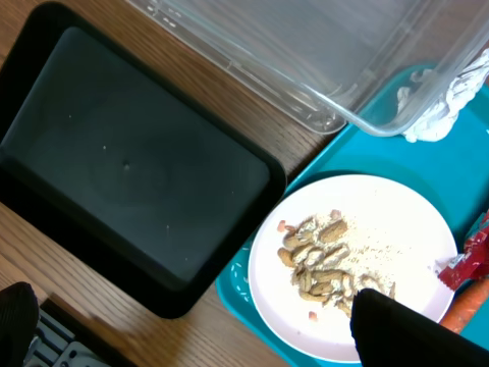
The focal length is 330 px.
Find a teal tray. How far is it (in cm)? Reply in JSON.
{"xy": [455, 168], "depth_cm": 30.0}
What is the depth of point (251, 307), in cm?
34.4
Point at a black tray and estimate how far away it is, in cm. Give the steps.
Position in the image: (100, 153)
Edge pixels: (57, 241), (171, 84)
Apparent size = √((171 − 57)² + (241 − 84)²) = 194 px
Real size ≈ 19.7 cm
Distance = focal length × real size / apparent size = 330 × 19.7 / 194 = 33.5 cm
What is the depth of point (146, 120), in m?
0.326
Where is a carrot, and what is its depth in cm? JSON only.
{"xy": [472, 299], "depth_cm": 30.2}
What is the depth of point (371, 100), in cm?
29.3
